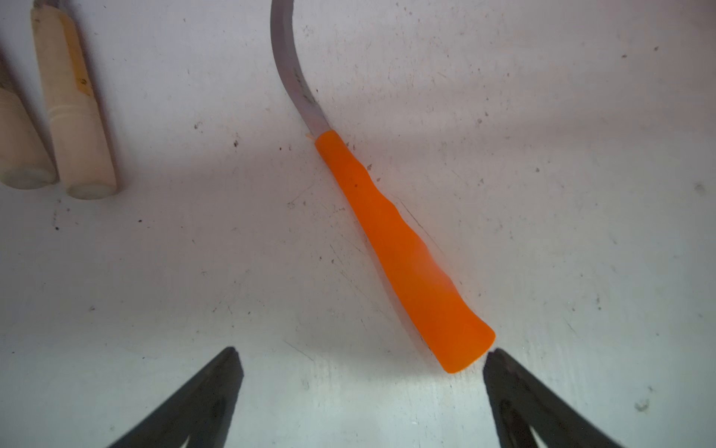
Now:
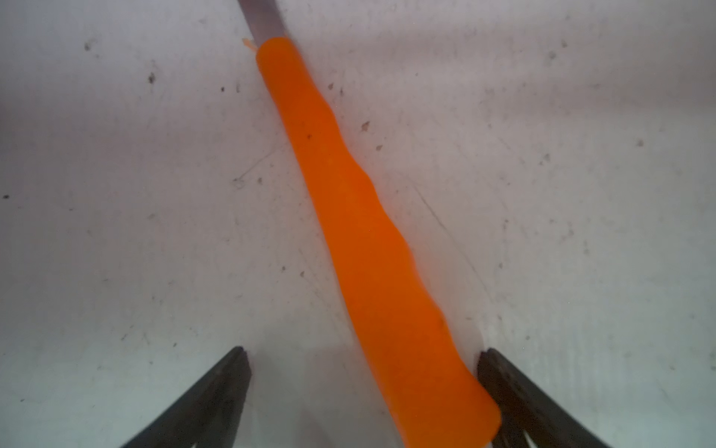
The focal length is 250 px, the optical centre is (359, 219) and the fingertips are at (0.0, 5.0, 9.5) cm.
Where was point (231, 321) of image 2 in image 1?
[287, 295]
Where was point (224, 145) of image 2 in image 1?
[281, 182]
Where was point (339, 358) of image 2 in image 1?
[359, 315]
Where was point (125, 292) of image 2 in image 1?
[216, 279]
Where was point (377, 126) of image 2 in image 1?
[377, 166]
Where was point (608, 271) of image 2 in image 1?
[526, 249]
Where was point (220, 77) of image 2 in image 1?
[279, 141]
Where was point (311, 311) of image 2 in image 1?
[339, 285]
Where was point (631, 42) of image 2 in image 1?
[525, 112]
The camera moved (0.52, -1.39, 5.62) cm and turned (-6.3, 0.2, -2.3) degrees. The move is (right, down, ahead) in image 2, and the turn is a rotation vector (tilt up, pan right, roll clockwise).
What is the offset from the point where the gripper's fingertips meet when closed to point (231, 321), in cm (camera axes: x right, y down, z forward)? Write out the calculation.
Match in image 1: (287, 295)
Lens distortion: small
Without the rotation = (287, 295) rotated by (6.3, -0.2, 2.3) degrees = (286, 263)
Disparity in y = 263 - 321 = -58 px
Pixels from centre = 263 - 219 = 44 px
Depth = (focal length * move down - pixels from centre * move ahead) / disparity = (250 * (-1.39) - 44 * 5.62) / (-58) = (-347.5 - 247.28) / (-58) = -594.78 / (-58) = 10.3 cm
Right of the camera: about -5.3 cm
Down from the camera: about 3.9 cm
From the fingertips = (right, down, depth) - fingertips = (-5.3, 3.9, 10.3) - (0.0, 5.0, 9.5) = (-5.3, -1.1, 0.8) cm
Between the fingers? no
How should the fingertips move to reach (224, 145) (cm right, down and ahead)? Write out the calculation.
Match in image 1: (281, 182)
Lens distortion: small
Without the rotation = (281, 182) rotated by (6.3, -0.2, 2.3) degrees = (280, 150)
Disparity in x = 280 - 224 = 56 px
Pixels from centre = 280 - 359 = -79 px
Depth = (focal length * move right - pixels from centre * move ahead) / disparity = (250 * 0.52 - (-79) * 5.62) / 56 = (130 - (-443.98)) / 56 = 573.98 / 56 = 10.2 cm
Right of the camera: about -5.5 cm
Down from the camera: about -2.8 cm
From the fingertips = (right, down, depth) - fingertips = (-5.5, -2.8, 10.2) - (0.0, 5.0, 9.5) = (-5.5, -7.8, 0.7) cm
Between the fingers? no
